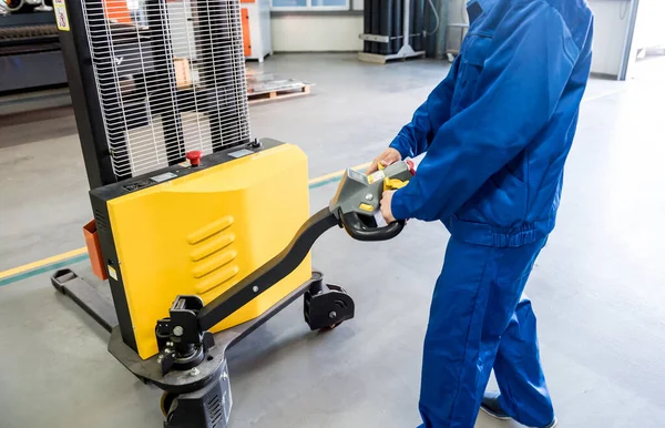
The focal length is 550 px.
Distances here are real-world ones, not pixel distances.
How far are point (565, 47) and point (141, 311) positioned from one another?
154 centimetres

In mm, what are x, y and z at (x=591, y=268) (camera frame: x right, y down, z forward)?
(1366, 290, 2893)

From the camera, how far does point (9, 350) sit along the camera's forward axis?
2342 mm

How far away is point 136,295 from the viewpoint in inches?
73.5

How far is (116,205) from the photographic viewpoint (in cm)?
170

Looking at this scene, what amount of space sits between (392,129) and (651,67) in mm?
5071

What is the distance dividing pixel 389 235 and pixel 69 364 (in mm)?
1572

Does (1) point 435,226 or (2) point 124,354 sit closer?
(2) point 124,354

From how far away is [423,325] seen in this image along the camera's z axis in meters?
2.47

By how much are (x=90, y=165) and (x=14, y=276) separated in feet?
4.63

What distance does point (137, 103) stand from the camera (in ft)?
6.13

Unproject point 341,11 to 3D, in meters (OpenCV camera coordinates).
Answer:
(0.17, -3.57, 9.66)

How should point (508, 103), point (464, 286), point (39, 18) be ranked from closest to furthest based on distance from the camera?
point (508, 103) → point (464, 286) → point (39, 18)

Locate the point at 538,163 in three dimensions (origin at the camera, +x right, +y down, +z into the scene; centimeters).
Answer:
(50, -12, 134)

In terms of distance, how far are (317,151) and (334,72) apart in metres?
3.70

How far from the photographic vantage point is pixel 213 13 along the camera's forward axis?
6.63 ft

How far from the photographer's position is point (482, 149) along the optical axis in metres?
1.25

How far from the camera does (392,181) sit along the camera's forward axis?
4.85 feet

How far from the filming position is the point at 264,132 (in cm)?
521

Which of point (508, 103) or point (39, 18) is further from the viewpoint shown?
point (39, 18)

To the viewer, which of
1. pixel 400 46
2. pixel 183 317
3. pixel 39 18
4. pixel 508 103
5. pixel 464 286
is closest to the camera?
pixel 508 103

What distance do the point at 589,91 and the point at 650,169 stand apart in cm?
270
